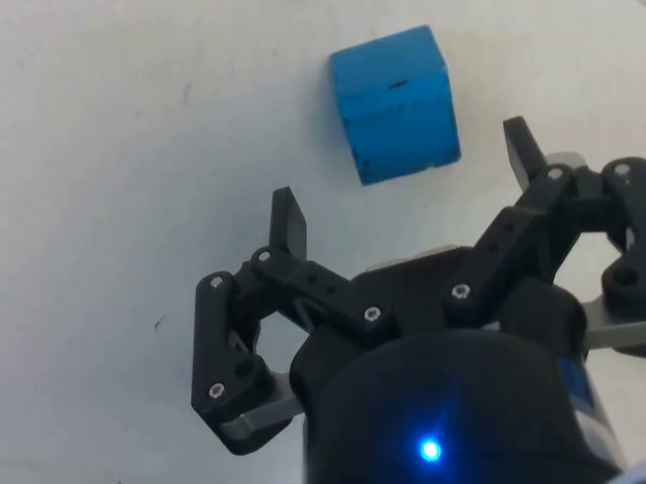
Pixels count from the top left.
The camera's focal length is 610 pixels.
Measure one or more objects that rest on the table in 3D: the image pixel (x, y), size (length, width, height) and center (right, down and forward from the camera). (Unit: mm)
1. blue cube: [393, 95], [49, 48, 55], [35, -68, 298] mm

